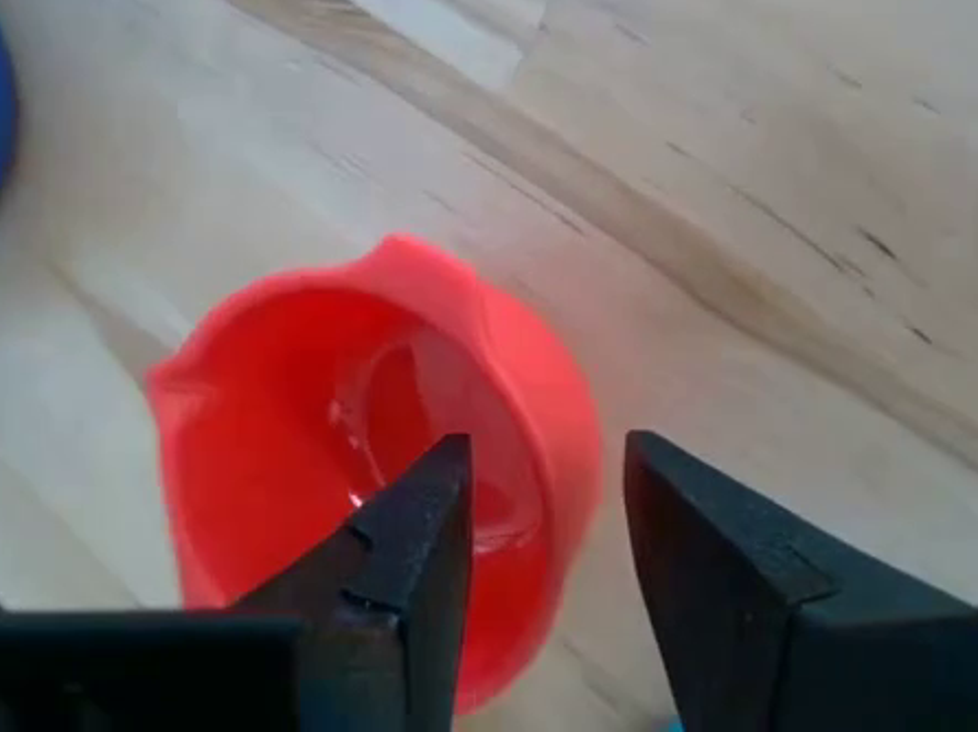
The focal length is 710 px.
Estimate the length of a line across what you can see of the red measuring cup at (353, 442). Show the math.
Real size ≈ 7.8 cm
Opposite edges: (158, 367), (583, 531)
Apparent size = sqrt((583 - 158)^2 + (531 - 367)^2) = 456 px
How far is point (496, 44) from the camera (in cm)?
13.8
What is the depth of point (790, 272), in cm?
12.5
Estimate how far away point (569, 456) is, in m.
0.111
